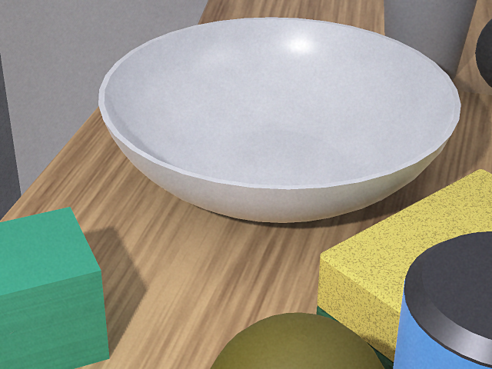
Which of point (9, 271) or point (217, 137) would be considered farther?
point (217, 137)

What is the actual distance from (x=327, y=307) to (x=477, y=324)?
0.193 meters

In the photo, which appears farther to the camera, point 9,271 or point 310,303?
point 310,303

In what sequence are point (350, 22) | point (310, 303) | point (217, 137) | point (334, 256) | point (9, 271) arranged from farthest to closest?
1. point (350, 22)
2. point (217, 137)
3. point (310, 303)
4. point (334, 256)
5. point (9, 271)

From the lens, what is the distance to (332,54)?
0.574m

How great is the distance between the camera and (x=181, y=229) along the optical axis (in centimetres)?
48.2

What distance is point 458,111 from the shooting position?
1.582 ft

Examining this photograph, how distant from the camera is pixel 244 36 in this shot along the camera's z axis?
0.578 metres

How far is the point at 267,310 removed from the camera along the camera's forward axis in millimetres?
431

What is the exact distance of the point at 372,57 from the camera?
56.2 cm

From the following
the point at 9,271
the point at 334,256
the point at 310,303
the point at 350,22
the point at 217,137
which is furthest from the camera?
the point at 350,22

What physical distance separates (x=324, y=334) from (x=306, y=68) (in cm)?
28.6

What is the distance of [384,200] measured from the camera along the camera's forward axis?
0.506 m

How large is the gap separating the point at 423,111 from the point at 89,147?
192 millimetres

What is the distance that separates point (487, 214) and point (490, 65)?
17.8 centimetres

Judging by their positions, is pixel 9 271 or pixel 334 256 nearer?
pixel 9 271

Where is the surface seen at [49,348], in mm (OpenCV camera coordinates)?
(-81, 67, 387)

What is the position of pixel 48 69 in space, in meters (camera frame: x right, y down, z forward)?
(-0.421, -0.245, 2.017)

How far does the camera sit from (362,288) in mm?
391

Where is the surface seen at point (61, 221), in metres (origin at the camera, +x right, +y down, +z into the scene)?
(-0.079, 0.016, 0.404)

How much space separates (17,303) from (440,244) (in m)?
0.186

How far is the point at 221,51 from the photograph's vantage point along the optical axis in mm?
575
